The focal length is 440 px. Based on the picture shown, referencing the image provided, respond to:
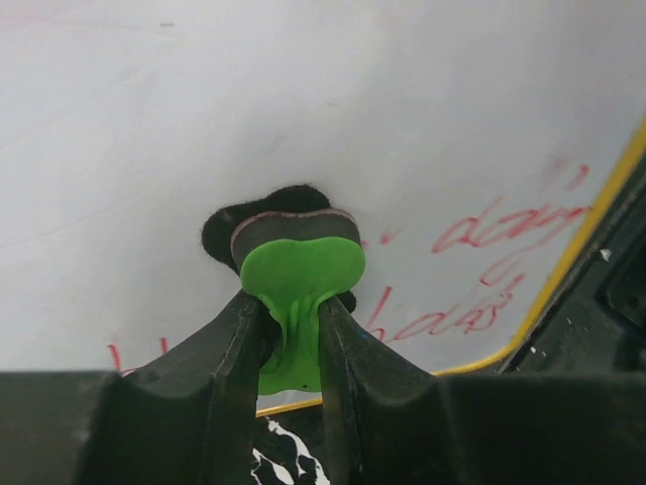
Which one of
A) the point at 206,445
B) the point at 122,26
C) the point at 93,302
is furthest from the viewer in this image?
the point at 93,302

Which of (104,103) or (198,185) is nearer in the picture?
(104,103)

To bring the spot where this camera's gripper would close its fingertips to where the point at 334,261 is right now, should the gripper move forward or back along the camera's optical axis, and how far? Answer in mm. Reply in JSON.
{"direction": "back", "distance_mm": 27}

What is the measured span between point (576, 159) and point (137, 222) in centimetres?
13.1

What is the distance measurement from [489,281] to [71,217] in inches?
6.11

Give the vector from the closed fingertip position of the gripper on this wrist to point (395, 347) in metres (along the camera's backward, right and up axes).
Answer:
(-0.063, 0.047, -0.031)

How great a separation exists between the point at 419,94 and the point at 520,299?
0.129m

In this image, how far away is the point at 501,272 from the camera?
180 mm

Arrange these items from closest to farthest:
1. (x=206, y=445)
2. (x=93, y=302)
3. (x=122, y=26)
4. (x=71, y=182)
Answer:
(x=206, y=445), (x=122, y=26), (x=71, y=182), (x=93, y=302)

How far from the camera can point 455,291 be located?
18.5 centimetres

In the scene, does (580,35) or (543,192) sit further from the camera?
(543,192)

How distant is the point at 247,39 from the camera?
0.300 feet

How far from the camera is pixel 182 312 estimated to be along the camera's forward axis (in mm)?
149

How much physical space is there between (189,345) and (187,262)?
0.147 ft

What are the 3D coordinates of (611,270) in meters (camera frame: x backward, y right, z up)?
(-0.263, 0.168, -0.016)

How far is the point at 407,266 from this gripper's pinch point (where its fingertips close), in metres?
0.046

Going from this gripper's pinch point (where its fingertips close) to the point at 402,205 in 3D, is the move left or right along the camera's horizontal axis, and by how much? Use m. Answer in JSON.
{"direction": "right", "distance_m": 0.036}

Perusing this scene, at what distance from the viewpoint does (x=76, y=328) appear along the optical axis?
140 mm

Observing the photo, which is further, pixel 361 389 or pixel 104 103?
pixel 104 103

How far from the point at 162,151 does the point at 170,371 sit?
0.176 ft

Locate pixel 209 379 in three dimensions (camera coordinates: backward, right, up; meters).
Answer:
(-0.072, -0.019, -0.023)

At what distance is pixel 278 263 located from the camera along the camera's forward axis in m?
0.117

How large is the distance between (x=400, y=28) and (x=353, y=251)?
0.056 meters

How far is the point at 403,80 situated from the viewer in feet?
0.349

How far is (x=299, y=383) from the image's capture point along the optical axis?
5.65 inches

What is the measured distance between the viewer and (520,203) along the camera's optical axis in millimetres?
148

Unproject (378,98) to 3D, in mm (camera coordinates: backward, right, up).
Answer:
(-108, 13, 35)
